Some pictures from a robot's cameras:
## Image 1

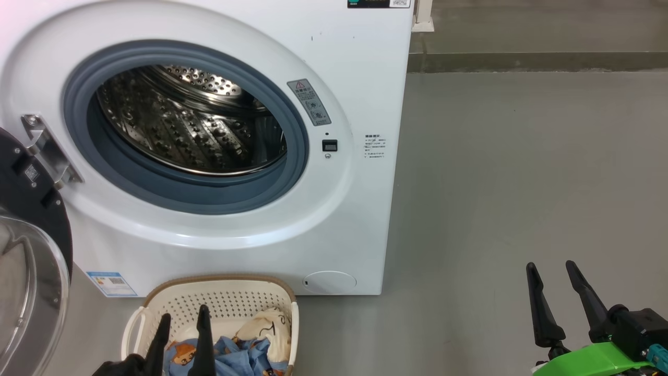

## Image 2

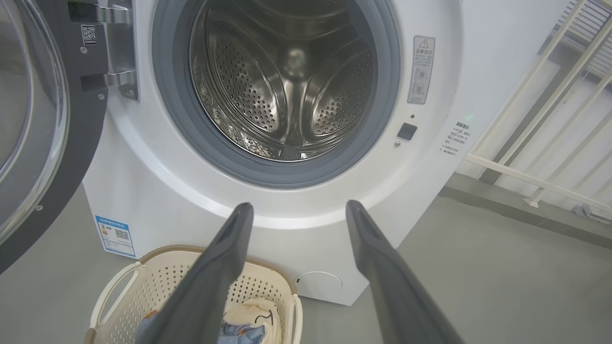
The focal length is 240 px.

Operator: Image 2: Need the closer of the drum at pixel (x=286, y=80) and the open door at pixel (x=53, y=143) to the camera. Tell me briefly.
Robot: I'd say the open door.
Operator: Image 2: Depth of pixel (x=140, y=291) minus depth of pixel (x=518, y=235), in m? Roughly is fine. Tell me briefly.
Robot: Something like -0.72 meters.
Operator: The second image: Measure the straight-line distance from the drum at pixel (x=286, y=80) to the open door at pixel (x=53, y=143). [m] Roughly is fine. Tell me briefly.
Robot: That's roughly 0.45 meters.
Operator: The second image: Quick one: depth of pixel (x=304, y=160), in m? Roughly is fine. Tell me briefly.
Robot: About 0.39 meters.
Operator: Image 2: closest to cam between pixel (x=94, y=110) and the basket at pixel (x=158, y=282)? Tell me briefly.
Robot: Looks like pixel (x=94, y=110).
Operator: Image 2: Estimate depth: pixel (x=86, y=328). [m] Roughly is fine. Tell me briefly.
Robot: Somewhere near 0.38 meters.
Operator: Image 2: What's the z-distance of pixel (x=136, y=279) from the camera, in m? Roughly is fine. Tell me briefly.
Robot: Approximately 0.37 meters.
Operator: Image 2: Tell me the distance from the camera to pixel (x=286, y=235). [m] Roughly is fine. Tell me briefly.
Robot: The camera is 0.43 meters from pixel (x=286, y=235).
